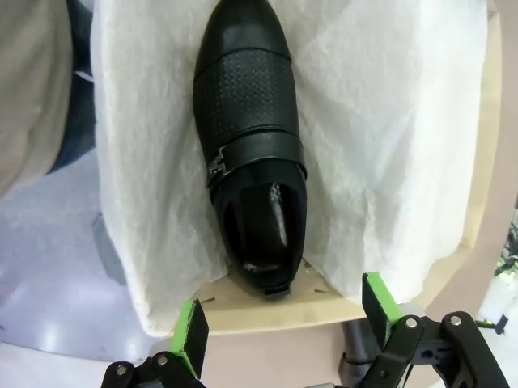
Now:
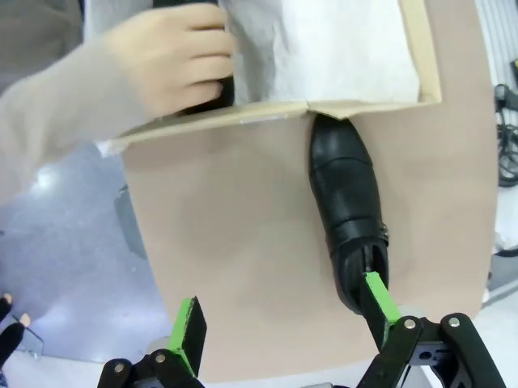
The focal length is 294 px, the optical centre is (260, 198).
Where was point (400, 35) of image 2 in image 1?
[465, 191]
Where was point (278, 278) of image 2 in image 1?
[288, 374]
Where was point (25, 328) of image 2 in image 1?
out of view
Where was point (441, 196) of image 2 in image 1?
[439, 309]
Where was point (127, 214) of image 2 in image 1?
[106, 240]
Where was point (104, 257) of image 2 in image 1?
[70, 256]
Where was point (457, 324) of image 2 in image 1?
on the gripper
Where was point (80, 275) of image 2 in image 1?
[44, 270]
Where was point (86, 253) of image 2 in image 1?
[51, 250]
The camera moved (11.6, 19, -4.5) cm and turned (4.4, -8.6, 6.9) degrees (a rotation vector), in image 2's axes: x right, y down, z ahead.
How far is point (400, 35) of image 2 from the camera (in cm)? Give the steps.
Match in image 1: (465, 191)
Lens distortion: too large to triangulate
Depth by eye: about 30.8 cm
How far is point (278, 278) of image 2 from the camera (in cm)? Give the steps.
Match in image 1: (288, 374)
Lens distortion: too large to triangulate
Depth by eye: about 43.2 cm
